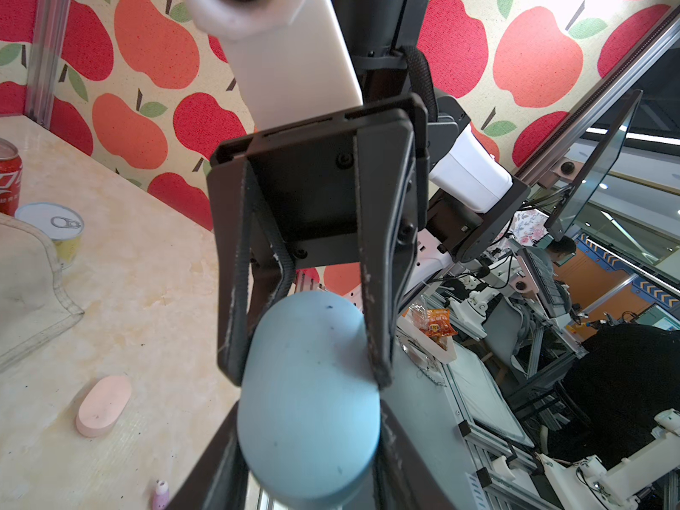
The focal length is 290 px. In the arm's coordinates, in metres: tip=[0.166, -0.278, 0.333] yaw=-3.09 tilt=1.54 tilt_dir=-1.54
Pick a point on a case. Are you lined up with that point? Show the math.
Case: pixel (307, 396)
Spot straight below the gripper: (309, 411)
Error right in the image ≈ -0.013 m
Error up in the image ≈ -0.011 m (as if seen from straight overhead; perspective puts the point's pixel above the landing spot)
Image right, in the arm's axes = (cos(yaw), sin(yaw)) = (cos(-3.09), sin(-3.09)) = (-0.999, -0.052)
Image up, in the arm's axes = (-sin(yaw), cos(yaw)) = (0.052, -0.999)
Move = error right · image right + error up · image up = -0.013 · (-0.999, -0.052) + (-0.011) · (0.052, -0.999) = (0.012, 0.012) m
Goal = tip + move = (0.166, -0.278) + (0.012, 0.012) = (0.178, -0.266) m
Length of the move = √(0.012² + 0.012²) = 0.017 m
Lined up (within 0.02 m)? 0.017 < 0.02, so yes
